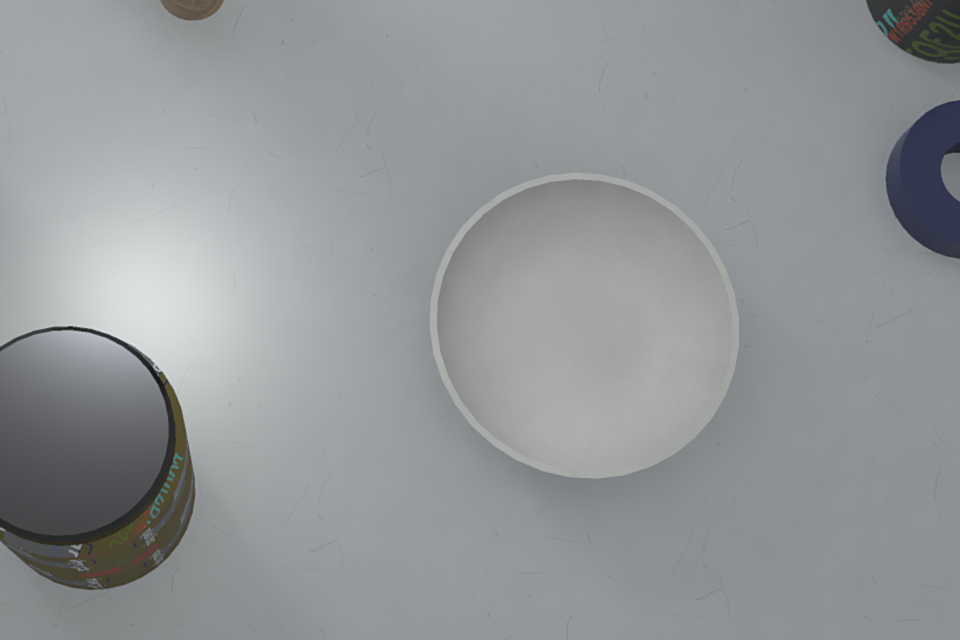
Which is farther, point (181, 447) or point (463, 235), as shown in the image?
point (463, 235)

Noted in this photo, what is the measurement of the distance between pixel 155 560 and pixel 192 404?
0.08 metres

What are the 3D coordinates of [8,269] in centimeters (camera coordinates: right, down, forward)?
(-20.3, -2.2, 78.5)

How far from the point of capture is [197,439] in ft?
2.55

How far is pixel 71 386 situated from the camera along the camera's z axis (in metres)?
0.63

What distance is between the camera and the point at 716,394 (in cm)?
78.0

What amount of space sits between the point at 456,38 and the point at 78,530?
0.32m

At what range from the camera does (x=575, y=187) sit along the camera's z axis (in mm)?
798

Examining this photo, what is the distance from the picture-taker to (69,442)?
62.3 centimetres

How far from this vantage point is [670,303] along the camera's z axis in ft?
2.65

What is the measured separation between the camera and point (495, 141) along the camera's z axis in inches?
32.50

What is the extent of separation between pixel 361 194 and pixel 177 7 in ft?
0.38

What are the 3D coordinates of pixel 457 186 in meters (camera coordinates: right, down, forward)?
(-0.010, -0.060, 0.818)

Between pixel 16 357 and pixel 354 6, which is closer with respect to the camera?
pixel 16 357

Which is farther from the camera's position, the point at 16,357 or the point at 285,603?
the point at 285,603

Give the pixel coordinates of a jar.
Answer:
(90,458)

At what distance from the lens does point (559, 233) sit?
0.81 meters

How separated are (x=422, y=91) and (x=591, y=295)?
0.396 feet
